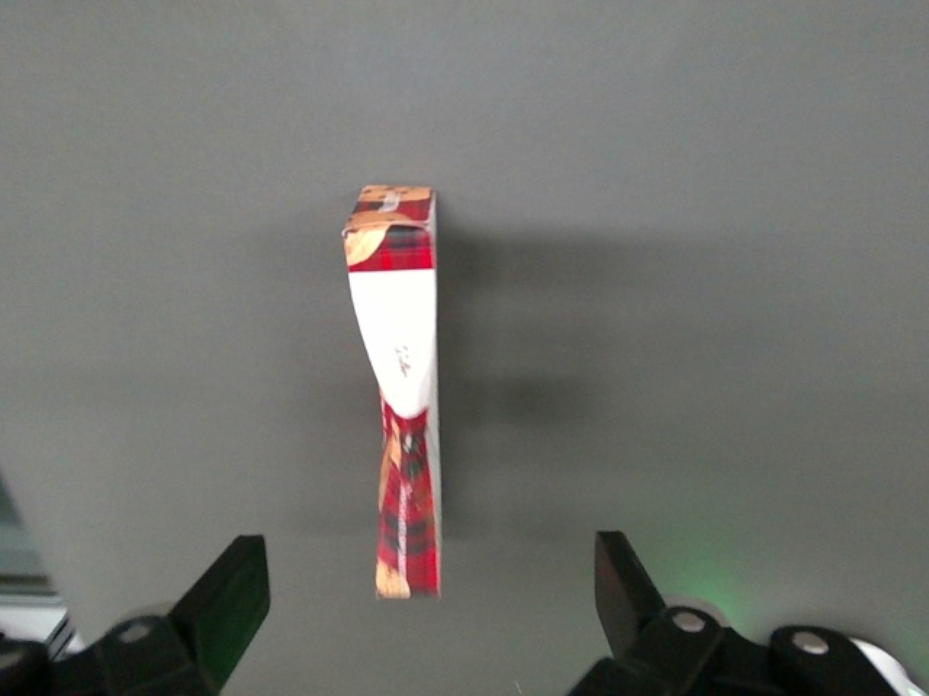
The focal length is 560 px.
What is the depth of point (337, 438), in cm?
40.6
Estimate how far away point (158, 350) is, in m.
0.377
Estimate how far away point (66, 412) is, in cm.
40.3
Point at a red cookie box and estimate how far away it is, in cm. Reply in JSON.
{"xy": [401, 392], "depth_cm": 28.1}
